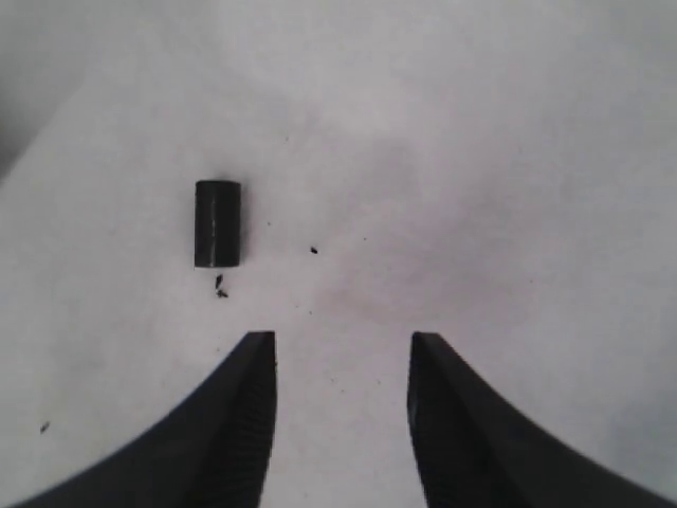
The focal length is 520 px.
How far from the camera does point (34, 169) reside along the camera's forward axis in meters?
0.263

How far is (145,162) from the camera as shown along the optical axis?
0.270 m

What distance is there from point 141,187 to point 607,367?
0.854 feet

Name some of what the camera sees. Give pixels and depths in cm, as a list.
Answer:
- sleeve [217, 222]: 22.6 cm

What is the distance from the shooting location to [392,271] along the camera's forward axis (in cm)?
27.5

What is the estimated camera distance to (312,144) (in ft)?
0.927

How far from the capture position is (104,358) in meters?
0.250

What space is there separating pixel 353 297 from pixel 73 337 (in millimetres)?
136

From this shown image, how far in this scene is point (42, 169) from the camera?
0.864 feet

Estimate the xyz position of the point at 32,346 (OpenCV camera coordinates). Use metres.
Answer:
(-0.144, 0.054, 0.248)

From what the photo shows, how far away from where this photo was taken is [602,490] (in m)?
0.062

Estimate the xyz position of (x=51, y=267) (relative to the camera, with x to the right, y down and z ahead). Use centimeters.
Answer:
(-13.9, 1.7, 25.5)

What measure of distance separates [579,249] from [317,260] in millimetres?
144

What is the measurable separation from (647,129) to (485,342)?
0.161 metres

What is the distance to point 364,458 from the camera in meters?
0.256
